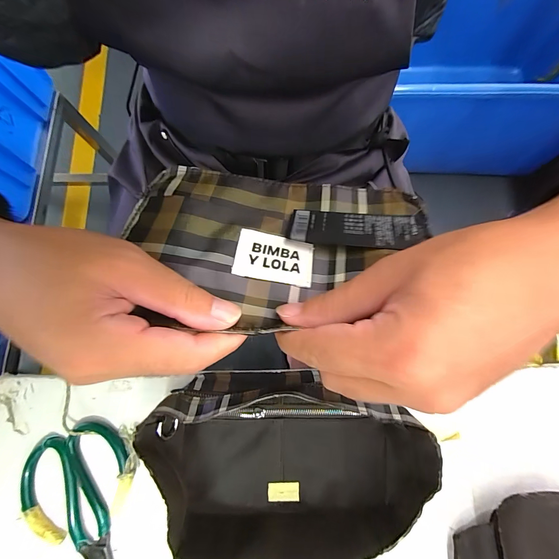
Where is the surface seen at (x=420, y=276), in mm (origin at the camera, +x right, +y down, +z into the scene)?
(58, -1, 124)

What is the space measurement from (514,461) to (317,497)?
18.0cm

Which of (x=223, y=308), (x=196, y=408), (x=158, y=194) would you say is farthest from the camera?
(x=196, y=408)

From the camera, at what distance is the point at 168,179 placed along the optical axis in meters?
0.233

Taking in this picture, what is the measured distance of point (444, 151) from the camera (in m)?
1.027

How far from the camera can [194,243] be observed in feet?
0.641

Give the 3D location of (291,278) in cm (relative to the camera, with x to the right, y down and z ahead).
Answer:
(0.8, 0.0, 19.2)

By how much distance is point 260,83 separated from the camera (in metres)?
0.258

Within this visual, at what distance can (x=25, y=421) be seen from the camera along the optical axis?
297mm

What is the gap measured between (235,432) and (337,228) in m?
0.204

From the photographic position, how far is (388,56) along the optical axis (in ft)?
0.744

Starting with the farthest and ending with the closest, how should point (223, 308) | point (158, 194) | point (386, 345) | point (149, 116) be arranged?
point (149, 116) → point (158, 194) → point (223, 308) → point (386, 345)

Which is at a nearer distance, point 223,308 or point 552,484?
point 223,308

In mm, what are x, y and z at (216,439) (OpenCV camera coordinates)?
(-57, 146, 276)

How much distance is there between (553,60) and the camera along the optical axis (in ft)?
3.309

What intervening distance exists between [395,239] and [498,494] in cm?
25.5

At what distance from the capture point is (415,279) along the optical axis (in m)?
0.125

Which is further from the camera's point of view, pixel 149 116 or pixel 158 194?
pixel 149 116

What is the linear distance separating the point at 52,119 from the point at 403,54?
812 millimetres

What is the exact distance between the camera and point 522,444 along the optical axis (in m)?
0.270

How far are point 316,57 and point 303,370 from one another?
26.1 centimetres

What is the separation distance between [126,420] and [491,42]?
1.520m

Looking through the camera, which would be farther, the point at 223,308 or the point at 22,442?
the point at 22,442
